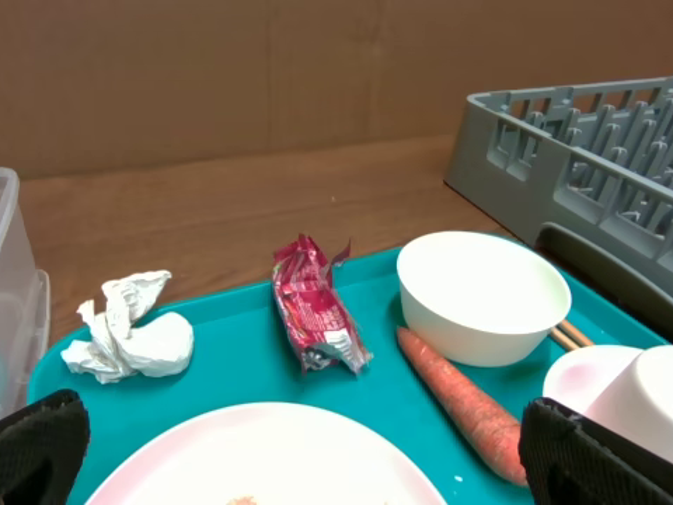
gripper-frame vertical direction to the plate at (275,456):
down
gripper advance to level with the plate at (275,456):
10.4 cm
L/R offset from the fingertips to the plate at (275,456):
1.6 cm left
